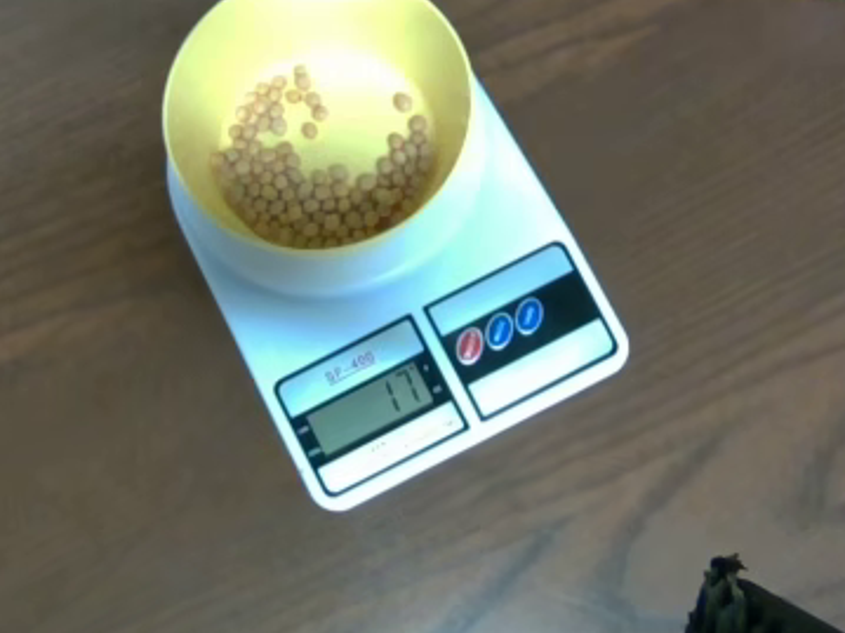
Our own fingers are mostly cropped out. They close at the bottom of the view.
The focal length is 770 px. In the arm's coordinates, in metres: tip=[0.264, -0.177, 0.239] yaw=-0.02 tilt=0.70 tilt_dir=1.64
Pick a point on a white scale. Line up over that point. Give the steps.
White scale: pixel (406, 365)
Spot straight below the gripper: (376, 560)
Gap right in the picture ≈ 0.013 m
Gap up in the picture ≈ 0.081 m
Picture right, in the arm's axes = (cos(yaw), sin(yaw)) = (cos(-0.02), sin(-0.02)) = (1.000, -0.020)
Picture up, in the arm's axes = (-sin(yaw), cos(yaw)) = (0.020, 1.000)
Move = gap right × picture right + gap up × picture up = 0.013 × (1.000, -0.020) + 0.081 × (0.020, 1.000) = (0.015, 0.081) m
Target = tip + move = (0.264, -0.177) + (0.015, 0.081) = (0.279, -0.096) m
Length of the move = √(0.015² + 0.081²) = 0.082 m
Lined up to begin with (within 0.02 m)? 0.082 ≥ 0.02, so no
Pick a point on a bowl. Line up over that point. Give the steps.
Bowl: pixel (337, 20)
Spot straight below the gripper: (376, 560)
Gap right in the picture ≈ -0.012 m
Gap up in the picture ≈ 0.215 m
Picture right, in the arm's axes = (cos(yaw), sin(yaw)) = (cos(-0.02), sin(-0.02)) = (1.000, -0.020)
Picture up, in the arm's axes = (-sin(yaw), cos(yaw)) = (0.020, 1.000)
Move = gap right × picture right + gap up × picture up = -0.012 × (1.000, -0.020) + 0.215 × (0.020, 1.000) = (-0.008, 0.215) m
Target = tip + move = (0.264, -0.177) + (-0.008, 0.215) = (0.256, 0.038) m
Length of the move = √((-0.008)² + 0.215²) = 0.215 m
Lined up to begin with (within 0.02 m)? 0.215 ≥ 0.02, so no
